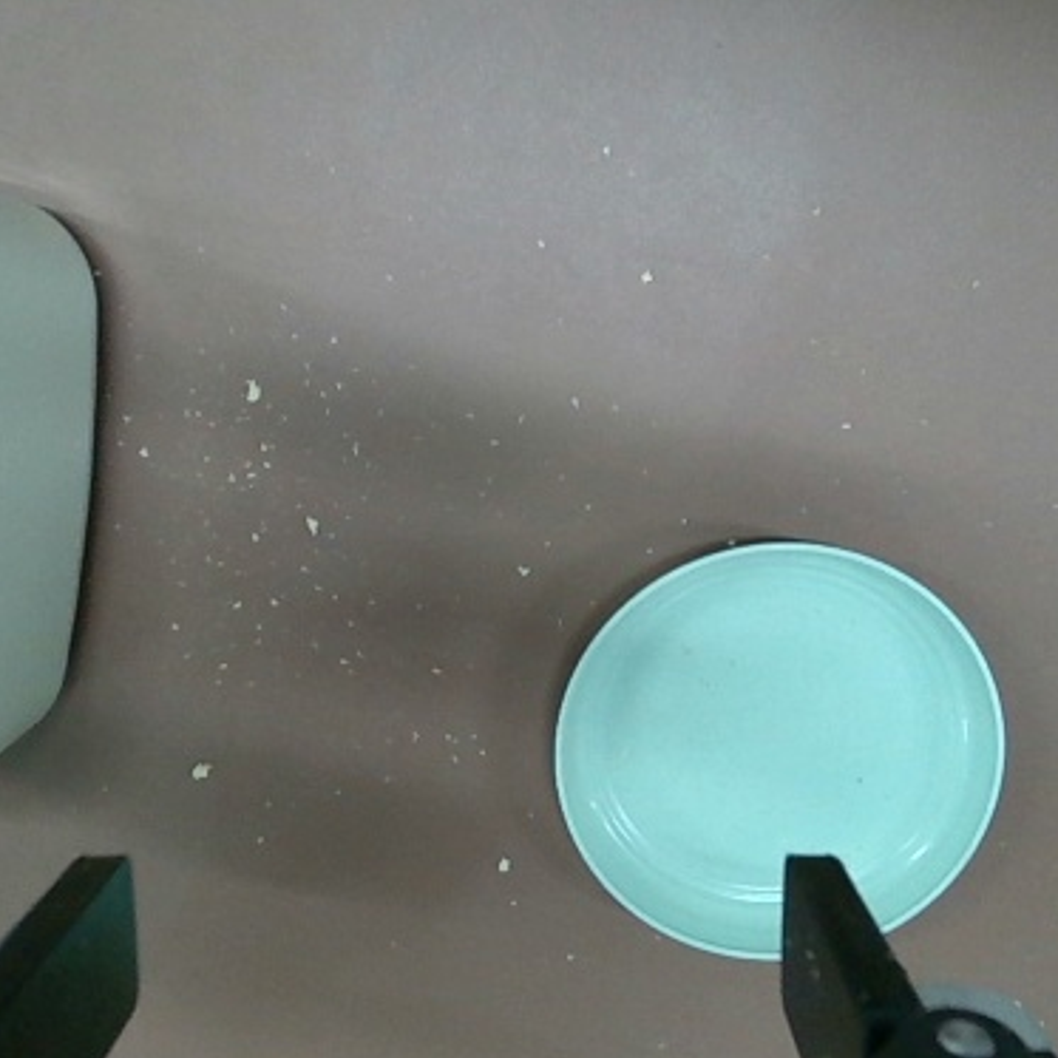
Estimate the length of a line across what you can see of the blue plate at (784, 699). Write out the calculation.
Physical size ~ 19.8 cm
Edge pixels: (563, 800), (992, 693)
Size in pixels = sqrt((992 - 563)**2 + (800 - 693)**2) = 442 px
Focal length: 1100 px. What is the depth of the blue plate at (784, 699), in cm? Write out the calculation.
Depth = focal length * physical size / size in pixels = 1100 * 19.8 / 442 = 49.3 cm
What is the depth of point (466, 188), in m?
0.475
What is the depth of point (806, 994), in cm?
13.5
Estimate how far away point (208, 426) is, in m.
0.497
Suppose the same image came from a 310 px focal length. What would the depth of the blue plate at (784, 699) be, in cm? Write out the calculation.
Depth = focal length * physical size / size in pixels = 310 * 19.8 / 442 = 13.9 cm
